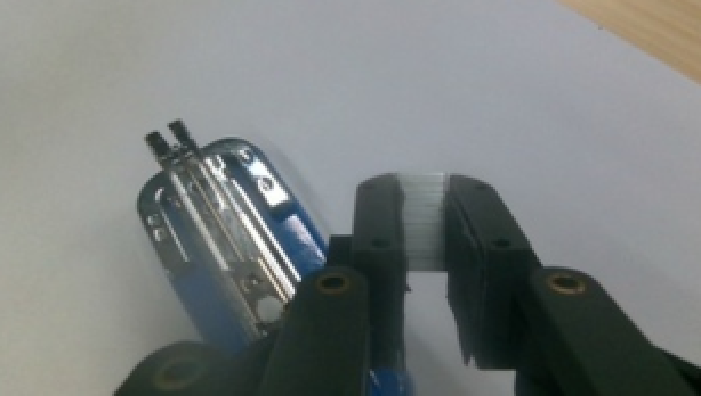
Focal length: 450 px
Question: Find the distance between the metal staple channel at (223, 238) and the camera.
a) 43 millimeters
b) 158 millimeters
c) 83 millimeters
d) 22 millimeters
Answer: b) 158 millimeters

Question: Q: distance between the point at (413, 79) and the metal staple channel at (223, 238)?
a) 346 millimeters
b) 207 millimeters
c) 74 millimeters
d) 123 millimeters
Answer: d) 123 millimeters

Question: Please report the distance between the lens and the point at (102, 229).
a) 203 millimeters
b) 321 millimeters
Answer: a) 203 millimeters

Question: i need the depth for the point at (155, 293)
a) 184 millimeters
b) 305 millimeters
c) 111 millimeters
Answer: a) 184 millimeters

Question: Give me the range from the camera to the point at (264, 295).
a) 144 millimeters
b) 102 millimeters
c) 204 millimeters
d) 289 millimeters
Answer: a) 144 millimeters

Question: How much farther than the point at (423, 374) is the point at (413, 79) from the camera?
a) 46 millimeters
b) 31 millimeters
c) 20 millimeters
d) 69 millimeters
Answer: d) 69 millimeters

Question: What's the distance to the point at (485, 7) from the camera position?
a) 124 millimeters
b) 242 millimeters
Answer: b) 242 millimeters

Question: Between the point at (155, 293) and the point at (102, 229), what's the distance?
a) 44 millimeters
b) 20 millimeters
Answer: a) 44 millimeters

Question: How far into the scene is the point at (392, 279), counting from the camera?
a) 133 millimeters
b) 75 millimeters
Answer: b) 75 millimeters

